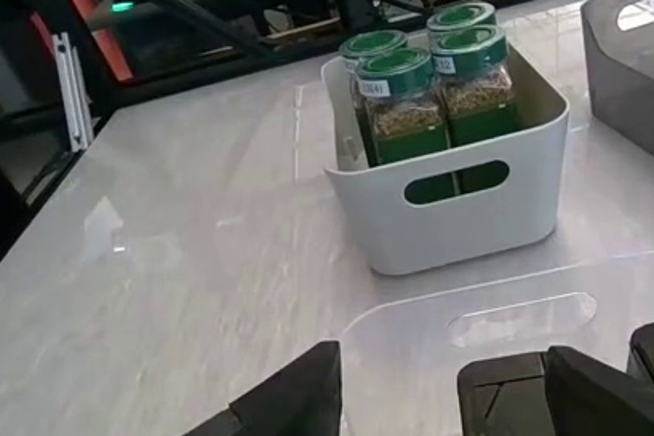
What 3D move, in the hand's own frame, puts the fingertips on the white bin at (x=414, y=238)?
Right 2 millimeters / down 33 millimeters / forward 202 millimeters.

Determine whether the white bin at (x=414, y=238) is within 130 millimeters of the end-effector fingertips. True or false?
False.

